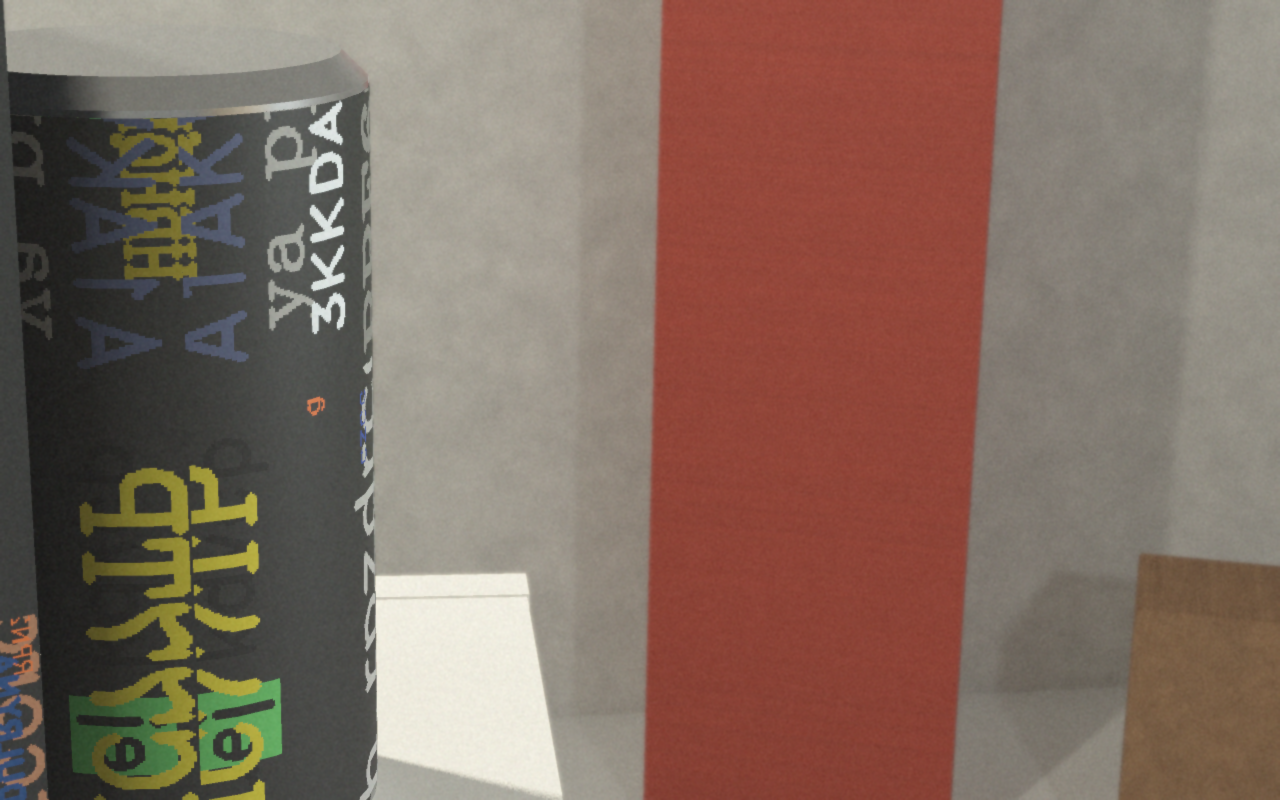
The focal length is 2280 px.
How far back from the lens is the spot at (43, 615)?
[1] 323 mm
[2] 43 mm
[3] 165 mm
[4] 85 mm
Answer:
[1]
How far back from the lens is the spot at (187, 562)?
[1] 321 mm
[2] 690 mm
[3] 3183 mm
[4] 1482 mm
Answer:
[1]
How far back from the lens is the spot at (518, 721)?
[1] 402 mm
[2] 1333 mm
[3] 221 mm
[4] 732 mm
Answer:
[1]
